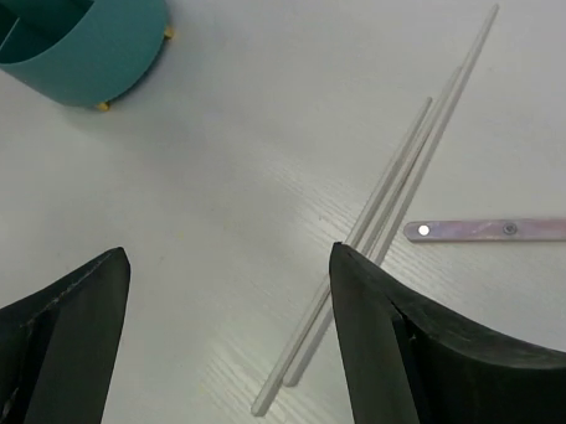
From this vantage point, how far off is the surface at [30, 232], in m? 0.421 metres.
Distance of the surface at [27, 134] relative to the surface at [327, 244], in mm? 327 millimetres.
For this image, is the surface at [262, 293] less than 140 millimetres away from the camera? No.
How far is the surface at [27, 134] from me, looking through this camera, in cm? 46.2 centimetres.
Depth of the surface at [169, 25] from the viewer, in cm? 43.3 centimetres.
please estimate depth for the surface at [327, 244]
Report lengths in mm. 323 millimetres.
